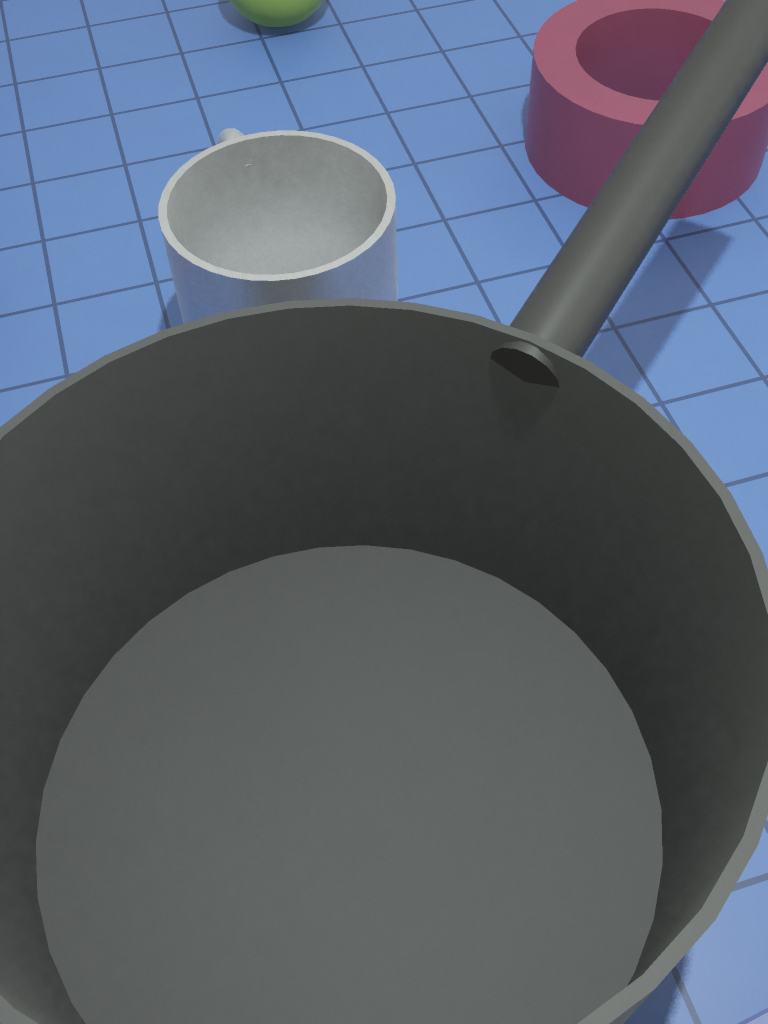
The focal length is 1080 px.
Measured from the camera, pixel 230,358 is 0.305 metres away.
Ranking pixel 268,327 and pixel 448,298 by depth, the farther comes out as pixel 448,298.
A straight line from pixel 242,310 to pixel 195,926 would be 0.174 metres long.
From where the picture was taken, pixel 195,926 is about 0.306 metres away.
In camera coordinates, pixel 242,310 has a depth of 0.296 metres.
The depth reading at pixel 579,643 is 0.358 metres.
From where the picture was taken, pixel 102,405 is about 0.293 metres away.
